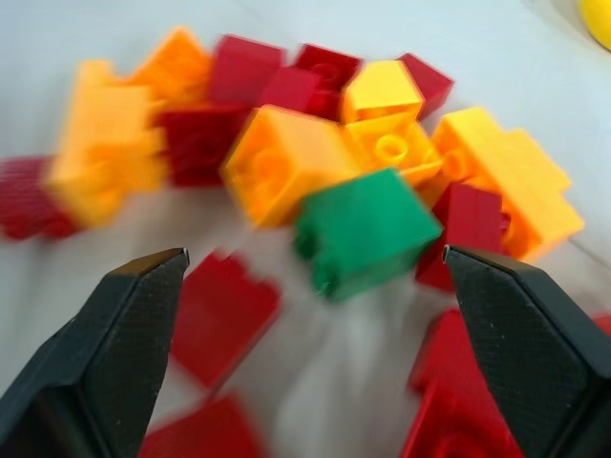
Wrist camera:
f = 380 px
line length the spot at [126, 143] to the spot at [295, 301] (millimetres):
81
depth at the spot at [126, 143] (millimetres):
125
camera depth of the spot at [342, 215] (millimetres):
128
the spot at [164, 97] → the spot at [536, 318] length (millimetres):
147
